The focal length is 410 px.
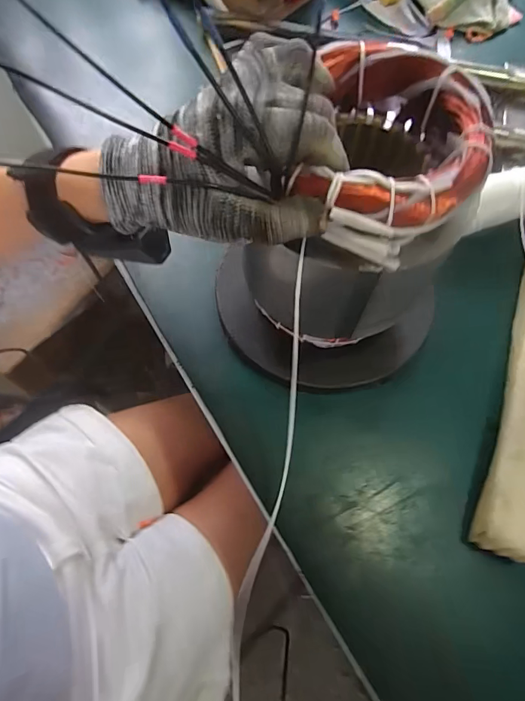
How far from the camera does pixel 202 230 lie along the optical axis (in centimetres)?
23.0

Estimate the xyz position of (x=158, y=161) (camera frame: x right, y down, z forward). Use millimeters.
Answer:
(-55, -96, 220)

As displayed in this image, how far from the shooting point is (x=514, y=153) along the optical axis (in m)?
0.44

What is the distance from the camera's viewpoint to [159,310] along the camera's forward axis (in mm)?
384

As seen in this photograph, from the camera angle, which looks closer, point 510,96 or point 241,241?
point 241,241

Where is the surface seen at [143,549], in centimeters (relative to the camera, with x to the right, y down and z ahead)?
(-13.4, 22.6, 43.6)

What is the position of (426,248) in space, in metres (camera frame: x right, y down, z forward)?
(0.099, -0.060, 0.255)

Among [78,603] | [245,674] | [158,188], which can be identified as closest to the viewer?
[158,188]

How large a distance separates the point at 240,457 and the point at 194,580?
7.54 inches

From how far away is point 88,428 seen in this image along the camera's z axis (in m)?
0.49

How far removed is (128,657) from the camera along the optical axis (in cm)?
36.2

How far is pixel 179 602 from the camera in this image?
0.40 meters

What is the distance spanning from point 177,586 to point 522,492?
0.34 metres

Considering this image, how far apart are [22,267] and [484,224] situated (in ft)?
3.17

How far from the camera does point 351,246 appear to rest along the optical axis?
0.746ft

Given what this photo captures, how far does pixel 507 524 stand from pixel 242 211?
26.8 centimetres

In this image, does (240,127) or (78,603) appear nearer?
(240,127)

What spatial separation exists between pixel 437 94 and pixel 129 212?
195 millimetres

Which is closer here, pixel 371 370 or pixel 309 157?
pixel 309 157

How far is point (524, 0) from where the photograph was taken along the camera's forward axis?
0.63m

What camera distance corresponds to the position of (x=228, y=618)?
407 mm

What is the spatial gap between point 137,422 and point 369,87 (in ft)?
1.44

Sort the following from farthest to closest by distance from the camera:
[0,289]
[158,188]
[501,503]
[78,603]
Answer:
1. [0,289]
2. [78,603]
3. [501,503]
4. [158,188]
